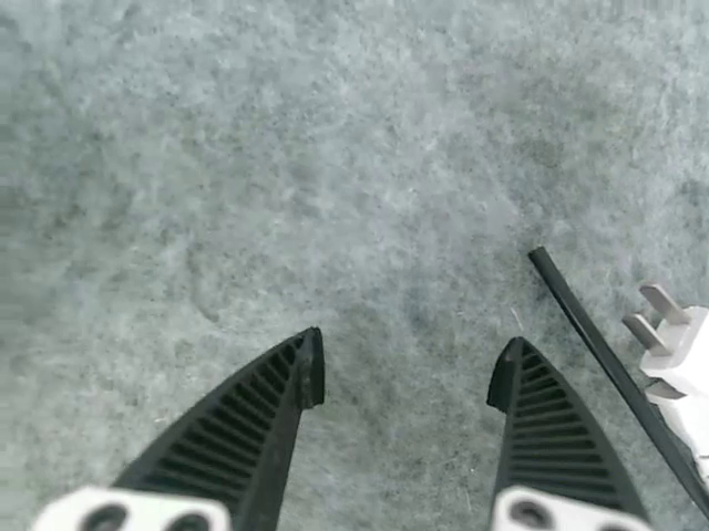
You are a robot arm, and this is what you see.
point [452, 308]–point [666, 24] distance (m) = 0.112
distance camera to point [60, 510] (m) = 0.069
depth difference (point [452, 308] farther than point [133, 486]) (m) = 0.066
